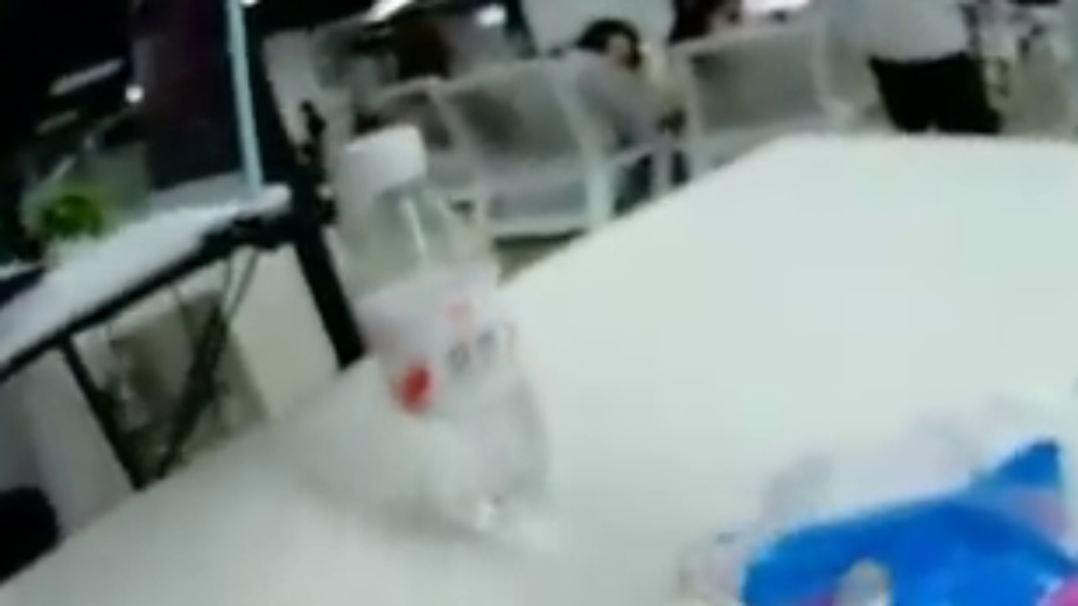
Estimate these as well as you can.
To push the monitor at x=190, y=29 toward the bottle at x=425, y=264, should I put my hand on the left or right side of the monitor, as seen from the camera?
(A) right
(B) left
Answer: (B) left
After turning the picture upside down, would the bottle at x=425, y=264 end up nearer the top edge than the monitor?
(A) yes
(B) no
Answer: (A) yes
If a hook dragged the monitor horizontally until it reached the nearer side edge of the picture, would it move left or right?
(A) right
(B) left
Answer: (B) left
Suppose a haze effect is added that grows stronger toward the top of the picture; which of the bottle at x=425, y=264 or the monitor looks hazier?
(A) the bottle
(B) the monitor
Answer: (B) the monitor
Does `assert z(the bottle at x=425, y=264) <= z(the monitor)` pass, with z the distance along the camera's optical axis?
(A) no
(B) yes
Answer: (B) yes
